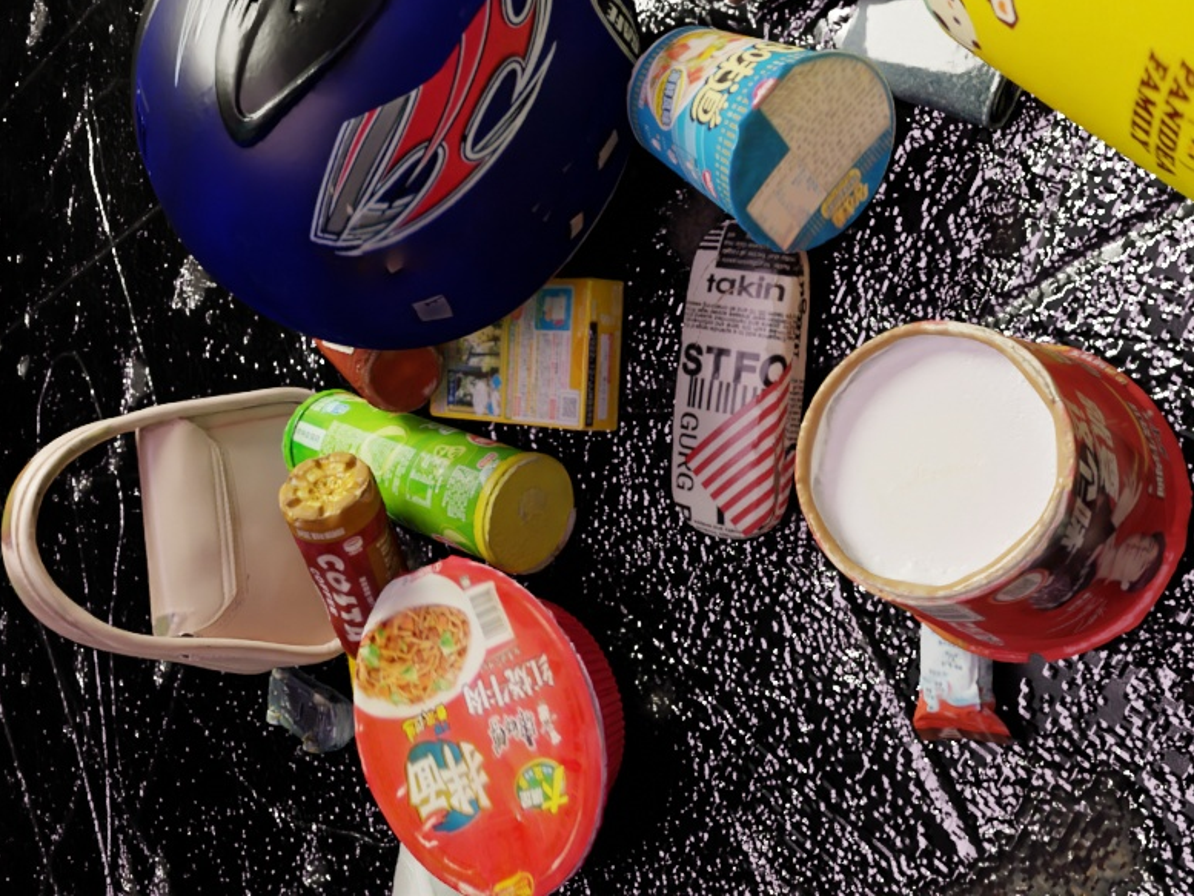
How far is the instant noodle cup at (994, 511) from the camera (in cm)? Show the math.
Edge pixels: (796, 492), (1192, 492)
True size across the view ≈ 15.8 cm
Apparent size = 1192 − 796 = 396 px
Focal length ≈ 1410 px
Distance = focal length × true size / apparent size = 1410 × 15.8 / 396 = 56.3 cm
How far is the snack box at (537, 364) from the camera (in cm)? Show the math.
Edge pixels: (440, 354), (620, 354)
True size across the view ≈ 10.8 cm
Apparent size = 620 − 440 = 180 px
Distance = focal length × true size / apparent size = 1410 × 10.8 / 180 = 84.6 cm
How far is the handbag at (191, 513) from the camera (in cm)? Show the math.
Edge pixels: (1, 552), (299, 552)
True size across the view ≈ 19.7 cm
Apparent size = 299 − 1 = 298 px
Distance = focal length × true size / apparent size = 1410 × 19.7 / 298 = 93.2 cm
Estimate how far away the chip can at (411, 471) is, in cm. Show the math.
Edge pixels: (295, 409), (570, 532)
True size across the view ≈ 18.9 cm
Apparent size = √((570 − 295)² + (532 − 409)²) = 301 px
Distance = focal length × true size / apparent size = 1410 × 18.9 / 301 = 88.5 cm
